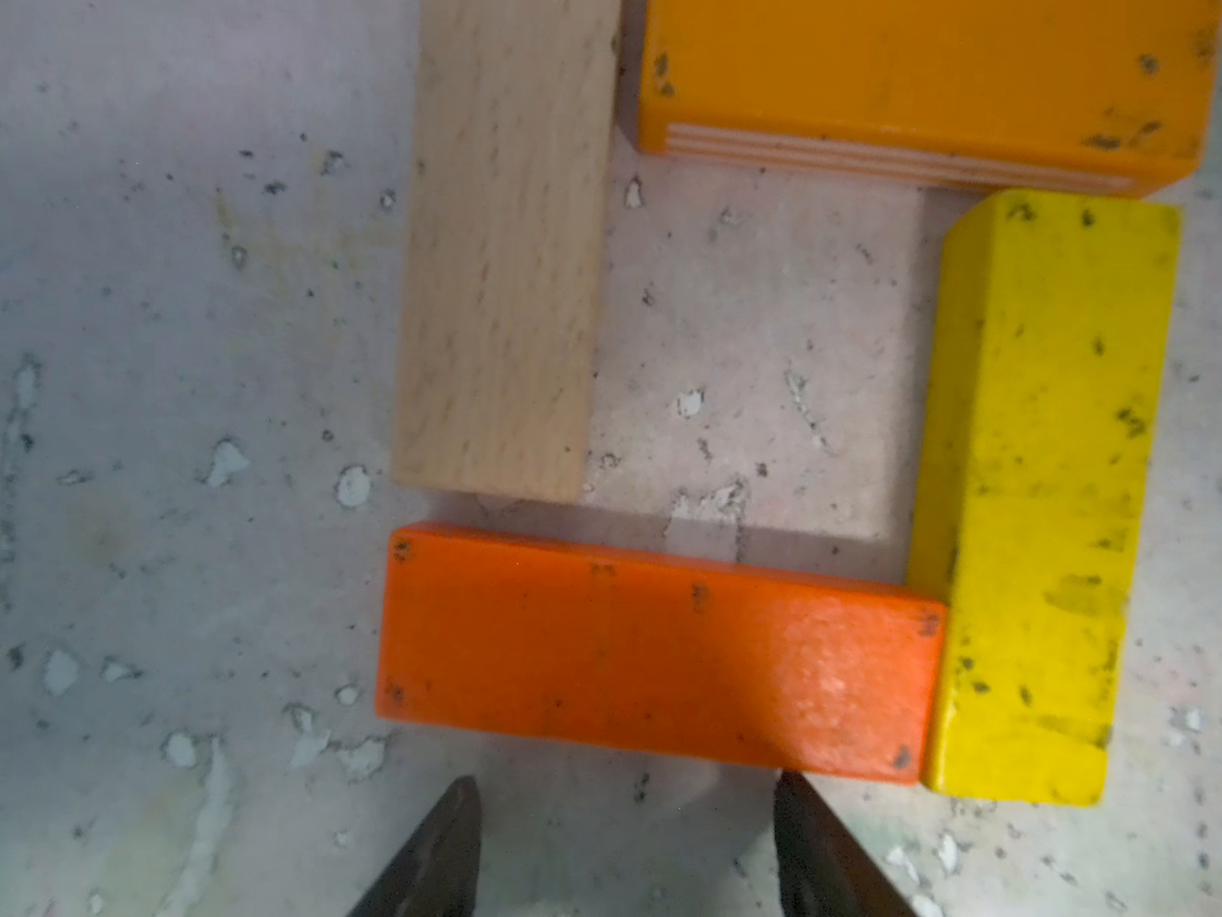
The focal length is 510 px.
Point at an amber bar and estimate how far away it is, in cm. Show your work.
Location: (919, 79)
Edges: (639, 98), (1211, 98)
Size in pixels = 1211 - 639 = 572 px
Real size ≈ 8.7 cm
Distance from the camera = focal length · real size / size in pixels = 510 · 8.7 / 572 = 7.8 cm
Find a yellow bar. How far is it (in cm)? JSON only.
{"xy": [1038, 491], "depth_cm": 8.0}
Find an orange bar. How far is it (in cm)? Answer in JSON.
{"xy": [656, 650], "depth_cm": 8.1}
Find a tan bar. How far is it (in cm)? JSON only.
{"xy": [497, 254], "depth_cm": 7.6}
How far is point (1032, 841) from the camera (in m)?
0.097
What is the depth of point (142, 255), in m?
0.086
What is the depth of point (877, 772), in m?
0.083
